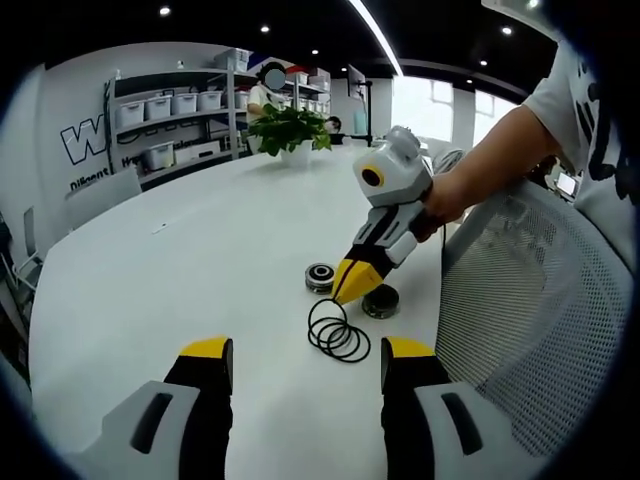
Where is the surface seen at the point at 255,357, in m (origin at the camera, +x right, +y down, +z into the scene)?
(-0.062, 0.114, 0.186)

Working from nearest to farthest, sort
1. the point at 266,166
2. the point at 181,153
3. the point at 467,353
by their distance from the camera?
the point at 467,353 < the point at 266,166 < the point at 181,153

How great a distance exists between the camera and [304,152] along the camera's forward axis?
880 millimetres

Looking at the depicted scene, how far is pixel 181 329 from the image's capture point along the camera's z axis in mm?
205

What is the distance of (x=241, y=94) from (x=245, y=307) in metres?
2.87

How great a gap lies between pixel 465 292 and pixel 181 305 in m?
0.39

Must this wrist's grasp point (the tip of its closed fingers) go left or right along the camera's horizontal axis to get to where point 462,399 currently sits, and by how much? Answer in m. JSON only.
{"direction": "right", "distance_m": 0.047}

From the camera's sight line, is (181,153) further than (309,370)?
Yes

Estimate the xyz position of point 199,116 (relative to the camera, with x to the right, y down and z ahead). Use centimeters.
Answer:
(-131.1, -143.0, 178.7)

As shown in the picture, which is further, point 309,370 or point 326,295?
point 326,295

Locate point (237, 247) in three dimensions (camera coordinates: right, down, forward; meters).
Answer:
(-0.140, 0.005, 0.357)

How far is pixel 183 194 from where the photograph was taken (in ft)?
2.23

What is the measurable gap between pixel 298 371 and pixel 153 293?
25.0 centimetres

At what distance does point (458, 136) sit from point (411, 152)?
5.66 m

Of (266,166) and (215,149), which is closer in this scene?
(266,166)

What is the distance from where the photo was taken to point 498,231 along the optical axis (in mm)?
226

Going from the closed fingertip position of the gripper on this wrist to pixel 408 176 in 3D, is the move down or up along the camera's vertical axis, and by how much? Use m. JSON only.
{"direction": "up", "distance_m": 0.128}

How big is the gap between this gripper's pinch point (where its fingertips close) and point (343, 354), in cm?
9.4

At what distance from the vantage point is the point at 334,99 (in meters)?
4.31

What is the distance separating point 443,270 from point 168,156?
2533 millimetres

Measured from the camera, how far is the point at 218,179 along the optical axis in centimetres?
81.2

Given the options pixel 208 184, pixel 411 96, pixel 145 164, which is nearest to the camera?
pixel 208 184

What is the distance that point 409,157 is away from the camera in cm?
19.8

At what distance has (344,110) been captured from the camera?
4.29 m

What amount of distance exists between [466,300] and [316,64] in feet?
17.97

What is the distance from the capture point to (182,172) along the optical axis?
214.7 cm

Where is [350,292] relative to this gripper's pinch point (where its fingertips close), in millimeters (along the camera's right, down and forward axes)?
(29, -12, 86)
